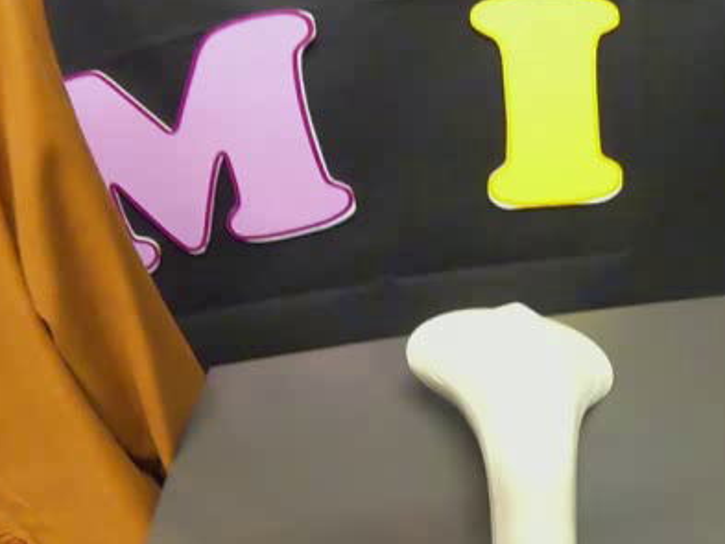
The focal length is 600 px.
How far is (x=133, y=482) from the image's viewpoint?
32.3 cm

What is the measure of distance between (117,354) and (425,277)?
0.485 meters

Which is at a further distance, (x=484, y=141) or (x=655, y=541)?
(x=484, y=141)

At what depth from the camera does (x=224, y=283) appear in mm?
754

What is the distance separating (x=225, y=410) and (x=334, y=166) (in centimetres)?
38.7

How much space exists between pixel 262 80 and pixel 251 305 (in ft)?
1.052

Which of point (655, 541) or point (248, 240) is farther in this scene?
point (248, 240)

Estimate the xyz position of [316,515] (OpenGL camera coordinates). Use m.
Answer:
(-0.028, -0.139, -0.284)

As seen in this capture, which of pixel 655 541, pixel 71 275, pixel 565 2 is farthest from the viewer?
pixel 565 2

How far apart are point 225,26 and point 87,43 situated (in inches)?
6.58

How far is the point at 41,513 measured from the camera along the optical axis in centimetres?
33.2

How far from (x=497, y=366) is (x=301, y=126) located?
46.4 cm

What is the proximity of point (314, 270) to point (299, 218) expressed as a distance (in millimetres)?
79

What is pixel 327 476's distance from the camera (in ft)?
1.015

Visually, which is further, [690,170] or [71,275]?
[690,170]

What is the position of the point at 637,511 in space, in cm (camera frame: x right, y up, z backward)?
(12.5, -12.4, -23.6)

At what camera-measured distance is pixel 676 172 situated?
0.688m

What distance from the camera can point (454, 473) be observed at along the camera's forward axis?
288 mm

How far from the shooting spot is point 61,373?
29.1 cm

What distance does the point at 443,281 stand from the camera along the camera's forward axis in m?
0.759

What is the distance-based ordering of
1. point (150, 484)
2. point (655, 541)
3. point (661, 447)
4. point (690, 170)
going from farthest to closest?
point (690, 170) > point (150, 484) > point (661, 447) > point (655, 541)

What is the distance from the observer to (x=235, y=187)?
2.279 feet

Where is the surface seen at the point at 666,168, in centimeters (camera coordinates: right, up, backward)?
(36.6, 16.7, -68.5)
